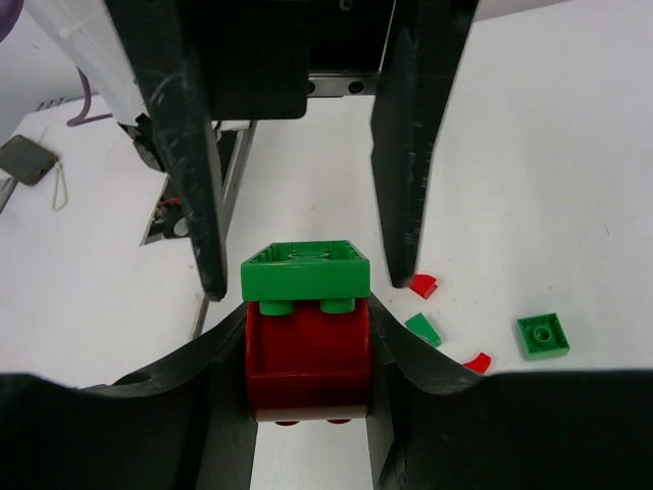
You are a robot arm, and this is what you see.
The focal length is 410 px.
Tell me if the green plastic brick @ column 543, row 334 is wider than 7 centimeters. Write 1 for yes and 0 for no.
0
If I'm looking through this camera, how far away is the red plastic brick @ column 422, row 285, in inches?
Somewhere near 15.6 inches.
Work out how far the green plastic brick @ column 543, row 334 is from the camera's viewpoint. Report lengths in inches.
The depth is 13.2 inches.
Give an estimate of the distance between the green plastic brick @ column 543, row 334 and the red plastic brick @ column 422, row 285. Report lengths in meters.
About 0.112 meters apart.
